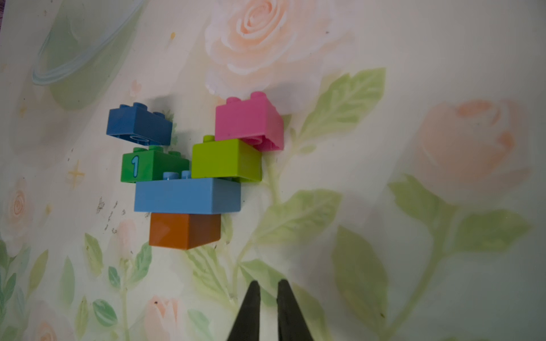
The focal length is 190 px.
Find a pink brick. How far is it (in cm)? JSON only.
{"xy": [248, 121], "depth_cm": 10.4}
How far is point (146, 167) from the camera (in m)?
0.129
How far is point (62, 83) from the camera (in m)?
0.242
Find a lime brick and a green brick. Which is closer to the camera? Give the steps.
Lime brick: at (226, 160), depth ≈ 10.6 cm
Green brick: at (151, 167), depth ≈ 12.7 cm
Comparison: 10.6 < 12.7
Closer to the camera: lime brick
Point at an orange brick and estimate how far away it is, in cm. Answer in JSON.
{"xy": [184, 230], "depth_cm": 11.2}
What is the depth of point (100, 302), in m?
0.179
